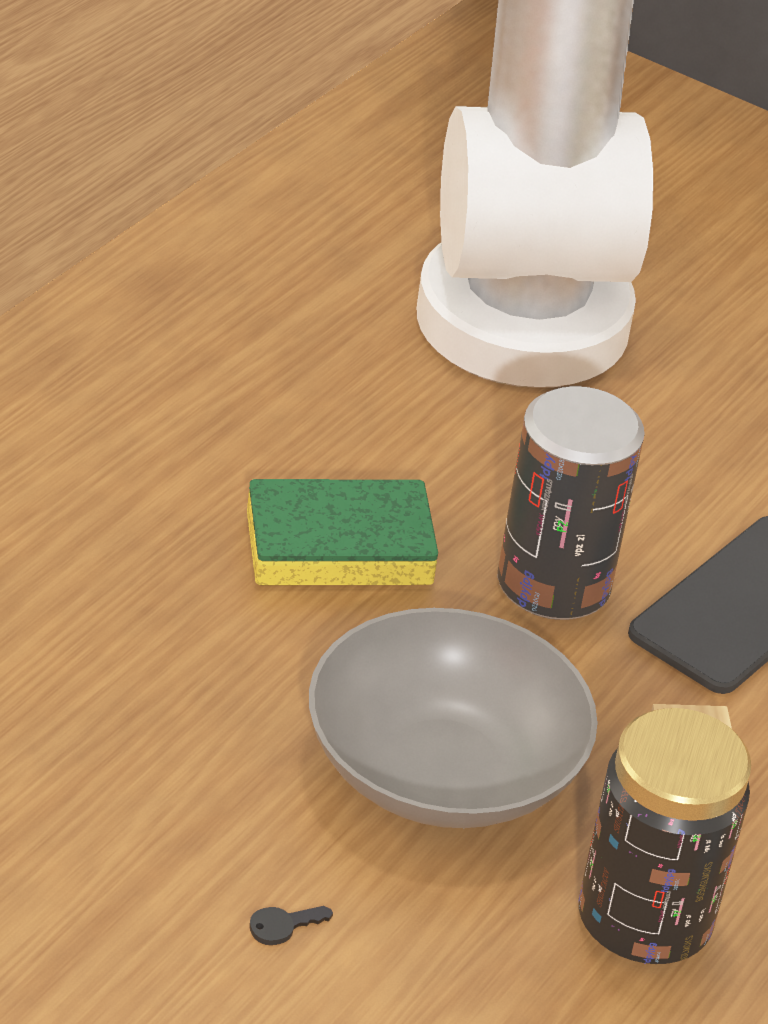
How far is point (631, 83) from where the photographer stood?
6.573 ft

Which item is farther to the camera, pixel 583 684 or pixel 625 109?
pixel 625 109

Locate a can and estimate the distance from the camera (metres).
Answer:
(569,502), 1.492 metres

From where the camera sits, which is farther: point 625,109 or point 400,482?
point 625,109

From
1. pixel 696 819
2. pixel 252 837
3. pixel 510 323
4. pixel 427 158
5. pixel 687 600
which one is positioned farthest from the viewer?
pixel 427 158

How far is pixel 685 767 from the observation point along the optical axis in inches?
51.32

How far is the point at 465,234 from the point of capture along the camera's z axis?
1.648 metres

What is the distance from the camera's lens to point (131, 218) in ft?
10.295

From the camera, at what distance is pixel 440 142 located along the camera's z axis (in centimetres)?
191.7

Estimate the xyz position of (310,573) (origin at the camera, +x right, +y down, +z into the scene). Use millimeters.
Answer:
(-41, 35, 1545)

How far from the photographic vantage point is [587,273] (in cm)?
168.6

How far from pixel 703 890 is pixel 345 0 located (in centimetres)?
239.3

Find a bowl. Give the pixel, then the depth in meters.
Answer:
(451, 716), 1.479 meters

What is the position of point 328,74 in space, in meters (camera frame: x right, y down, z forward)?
(-0.069, -0.544, 3.418)

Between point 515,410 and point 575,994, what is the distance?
0.459m

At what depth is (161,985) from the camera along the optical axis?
1.324 m

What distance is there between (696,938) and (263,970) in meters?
0.214

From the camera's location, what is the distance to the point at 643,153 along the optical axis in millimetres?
1659

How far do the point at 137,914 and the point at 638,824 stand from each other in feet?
0.831
